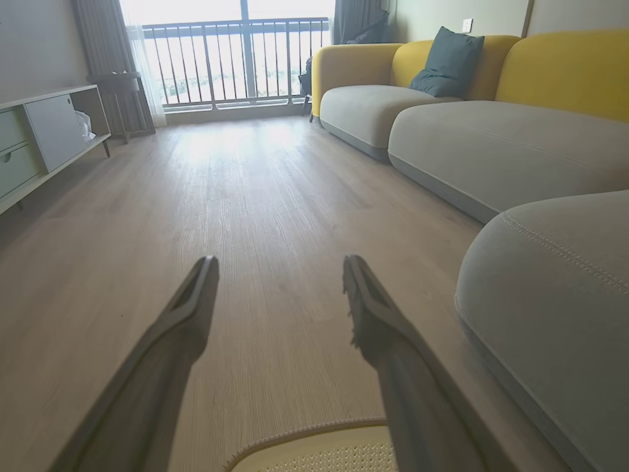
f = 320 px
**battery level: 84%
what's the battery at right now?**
the battery is at 84%.

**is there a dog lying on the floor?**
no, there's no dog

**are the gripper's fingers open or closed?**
the gripper's fingers are open, with a gap between them.

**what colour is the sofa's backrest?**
yellow

**Could you estimate how far the teal pillow seen at (x=450, y=62) is from the camera?**
about 1.72 meters

**which is deeper the spot at (x=220, y=174) or the spot at (x=519, y=145)**
the spot at (x=220, y=174)

